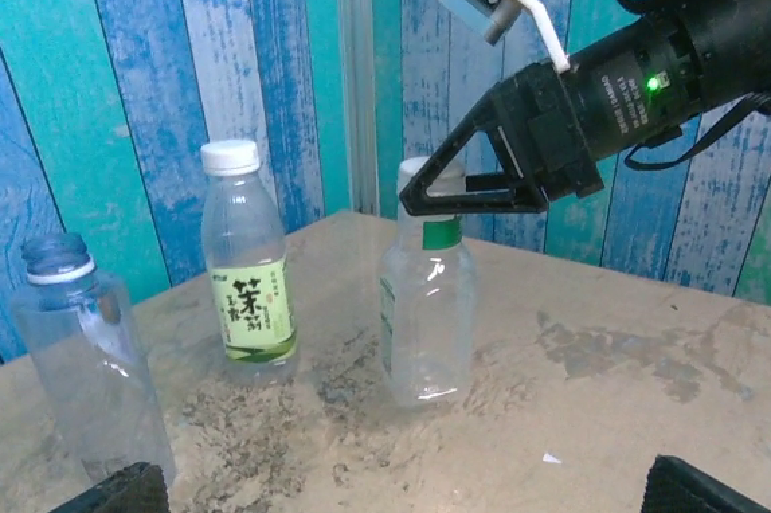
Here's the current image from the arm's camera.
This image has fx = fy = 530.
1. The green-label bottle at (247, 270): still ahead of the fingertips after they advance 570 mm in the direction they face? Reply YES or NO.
NO
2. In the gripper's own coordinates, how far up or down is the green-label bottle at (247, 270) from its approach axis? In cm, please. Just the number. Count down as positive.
8.3
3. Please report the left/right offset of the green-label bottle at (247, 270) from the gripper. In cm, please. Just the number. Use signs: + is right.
-11.7
